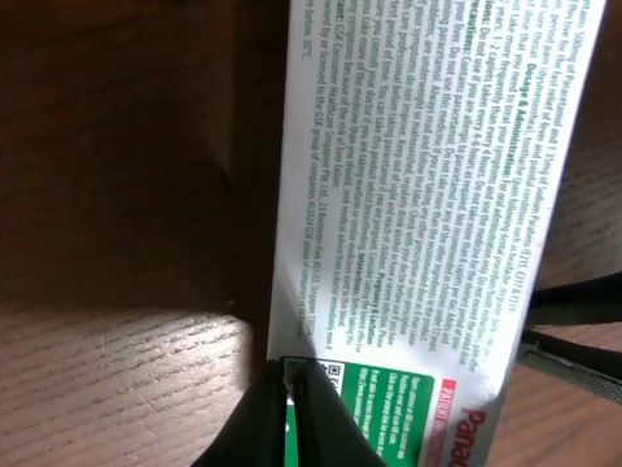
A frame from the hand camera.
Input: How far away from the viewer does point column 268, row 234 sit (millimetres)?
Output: Roughly 105mm
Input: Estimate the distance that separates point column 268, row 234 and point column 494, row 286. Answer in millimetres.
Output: Roughly 52mm
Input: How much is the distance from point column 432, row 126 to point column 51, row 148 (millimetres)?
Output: Roughly 75mm
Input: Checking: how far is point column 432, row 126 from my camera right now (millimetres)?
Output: Roughly 78mm
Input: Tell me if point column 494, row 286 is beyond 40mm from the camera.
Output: Yes
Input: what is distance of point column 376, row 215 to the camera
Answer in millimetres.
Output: Roughly 83mm
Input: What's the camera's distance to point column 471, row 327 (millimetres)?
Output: Roughly 90mm
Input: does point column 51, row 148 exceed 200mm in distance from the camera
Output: No
